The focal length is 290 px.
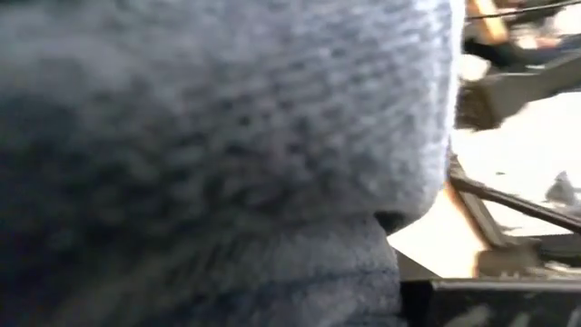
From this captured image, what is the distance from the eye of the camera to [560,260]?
0.538 m

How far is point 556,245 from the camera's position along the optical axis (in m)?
0.561

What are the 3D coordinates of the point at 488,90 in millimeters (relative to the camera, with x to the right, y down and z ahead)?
(311, -119, 461)

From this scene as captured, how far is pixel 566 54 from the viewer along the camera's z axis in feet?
1.399

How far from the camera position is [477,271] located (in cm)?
58.0

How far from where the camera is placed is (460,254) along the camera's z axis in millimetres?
575

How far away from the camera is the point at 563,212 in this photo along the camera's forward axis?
538mm

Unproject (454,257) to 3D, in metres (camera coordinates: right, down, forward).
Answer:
(0.309, 0.175, 0.557)

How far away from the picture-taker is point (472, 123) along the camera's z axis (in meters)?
0.502

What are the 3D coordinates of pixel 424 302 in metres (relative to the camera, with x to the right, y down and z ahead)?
(0.017, 0.018, 0.038)

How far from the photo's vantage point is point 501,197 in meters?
0.569

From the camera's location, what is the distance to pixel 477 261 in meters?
0.585
